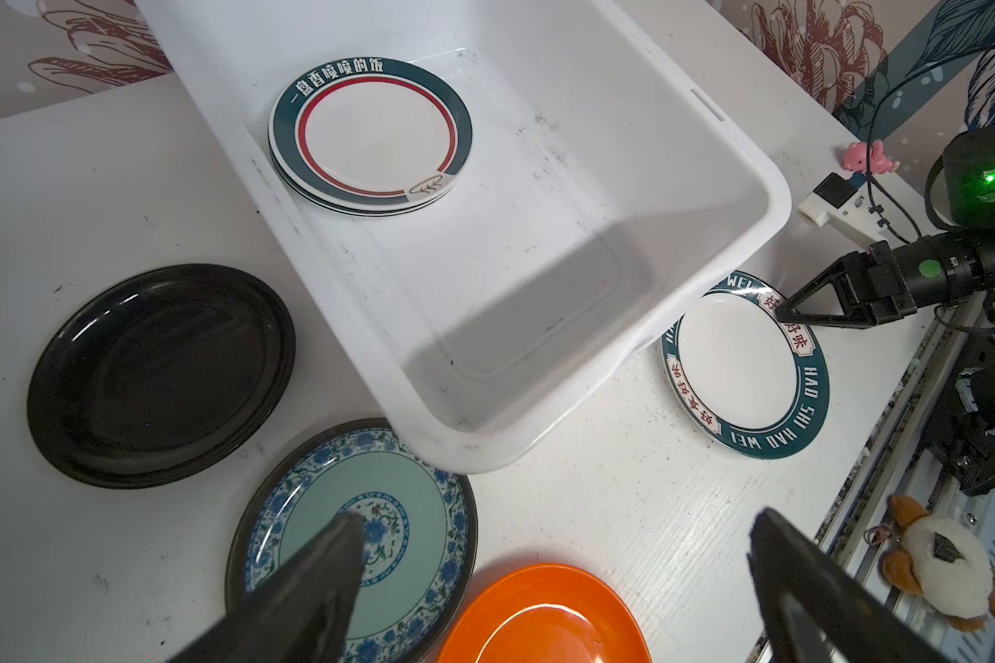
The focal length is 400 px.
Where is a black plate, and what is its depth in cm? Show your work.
Location: (160, 374)
Edges: (115, 284), (206, 467)
Size in the image = √((206 - 115)² + (467 - 284)²) = 204 px
Real size ≈ 14.7 cm
Depth = focal length · real size / size in the image = 400 · 14.7 / 204 = 28.8 cm
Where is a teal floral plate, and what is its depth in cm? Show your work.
Location: (414, 507)
Edges: (255, 493), (468, 586)
Size in the image = √((468 - 255)² + (586 - 493)²) = 232 px
Real size ≈ 15.3 cm
Depth = focal length · real size / size in the image = 400 · 15.3 / 232 = 26.4 cm
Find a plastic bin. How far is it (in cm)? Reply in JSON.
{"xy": [544, 200], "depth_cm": 42.8}
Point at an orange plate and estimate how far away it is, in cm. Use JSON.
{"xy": [544, 617], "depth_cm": 27.9}
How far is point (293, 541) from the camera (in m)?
0.267
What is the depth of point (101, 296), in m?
0.285
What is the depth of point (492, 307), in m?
0.366
